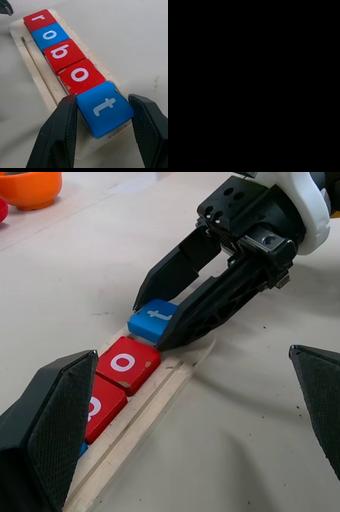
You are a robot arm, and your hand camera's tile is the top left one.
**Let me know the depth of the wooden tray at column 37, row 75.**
Around 5.2 in.

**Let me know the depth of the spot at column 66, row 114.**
Around 3.0 in.

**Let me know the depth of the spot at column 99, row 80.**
Around 4.5 in.

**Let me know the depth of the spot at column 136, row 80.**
Around 4.8 in.

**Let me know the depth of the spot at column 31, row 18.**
Around 6.5 in.

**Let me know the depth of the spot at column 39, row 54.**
Around 5.7 in.

